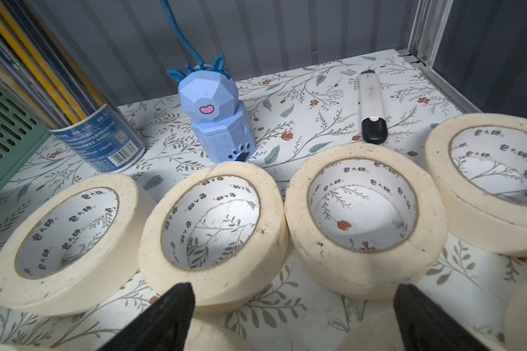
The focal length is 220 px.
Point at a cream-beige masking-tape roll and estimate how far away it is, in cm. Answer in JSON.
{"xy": [364, 208], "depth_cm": 20.2}
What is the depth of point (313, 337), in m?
0.15
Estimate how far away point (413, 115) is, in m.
0.28
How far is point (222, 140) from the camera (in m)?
0.23
